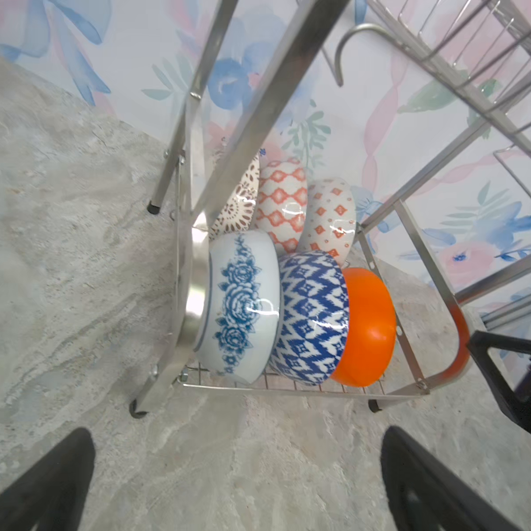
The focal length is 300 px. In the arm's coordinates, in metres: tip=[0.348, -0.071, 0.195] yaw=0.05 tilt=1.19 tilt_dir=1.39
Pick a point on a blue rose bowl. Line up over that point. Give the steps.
Blue rose bowl: pixel (243, 303)
Spot straight below the gripper: (112, 490)
Error right in the image ~ 0.032 m
Error up in the image ~ 0.085 m
Image right, in the arm's axes = (cos(yaw), sin(yaw)) = (cos(0.05), sin(0.05)) = (0.999, 0.050)
Image up, in the arm's axes = (-sin(yaw), cos(yaw)) = (-0.050, 0.999)
Move = error right * image right + error up * image up = 0.032 * (0.999, 0.050) + 0.085 * (-0.050, 0.999) = (0.028, 0.087) m
Target = tip + move = (0.348, -0.071) + (0.028, 0.087) = (0.376, 0.016) m
Length of the move = sqrt(0.028**2 + 0.087**2) = 0.091 m
Lined up before moving (within 0.02 m)? 0.091 >= 0.02, so no
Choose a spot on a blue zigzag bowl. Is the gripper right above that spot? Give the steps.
Blue zigzag bowl: pixel (311, 317)
Spot straight below the gripper: (112, 490)
Error right in the image ~ 0.095 m
Error up in the image ~ 0.096 m
Image right, in the arm's axes = (cos(yaw), sin(yaw)) = (cos(0.05), sin(0.05)) = (0.999, 0.050)
Image up, in the arm's axes = (-sin(yaw), cos(yaw)) = (-0.050, 0.999)
Move = error right * image right + error up * image up = 0.095 * (0.999, 0.050) + 0.096 * (-0.050, 0.999) = (0.090, 0.101) m
Target = tip + move = (0.348, -0.071) + (0.090, 0.101) = (0.438, 0.030) m
Length of the move = sqrt(0.090**2 + 0.101**2) = 0.135 m
Lined up (within 0.02 m)? 0.135 >= 0.02, so no
